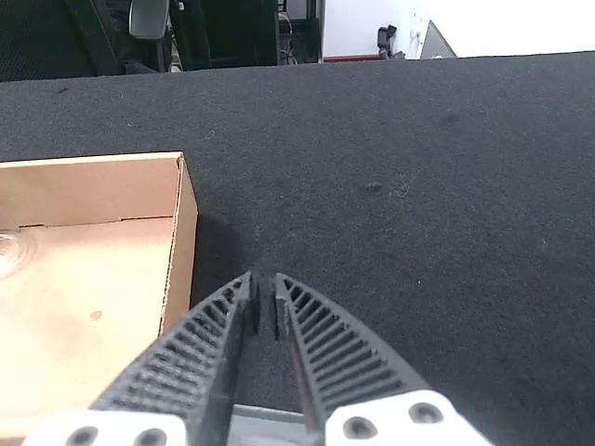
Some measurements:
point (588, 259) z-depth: 23 cm
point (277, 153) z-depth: 29 cm
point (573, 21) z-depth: 52 cm
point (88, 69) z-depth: 59 cm
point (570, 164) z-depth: 28 cm
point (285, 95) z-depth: 34 cm
